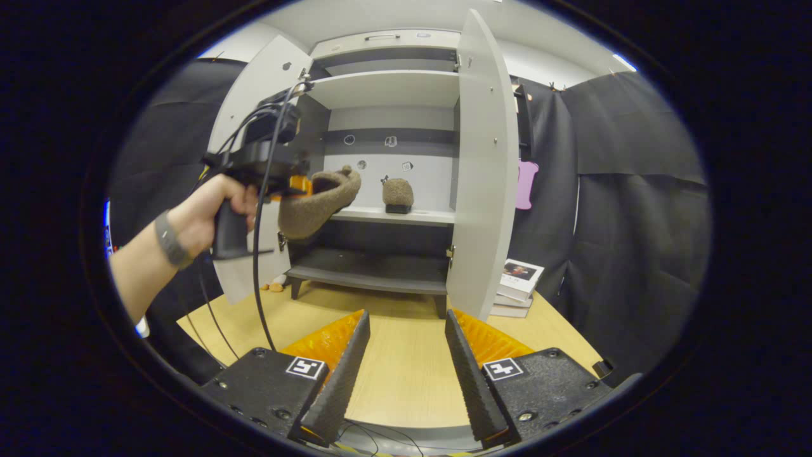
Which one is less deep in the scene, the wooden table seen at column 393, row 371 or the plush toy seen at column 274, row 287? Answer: the wooden table
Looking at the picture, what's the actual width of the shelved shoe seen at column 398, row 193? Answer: around 0.071 m
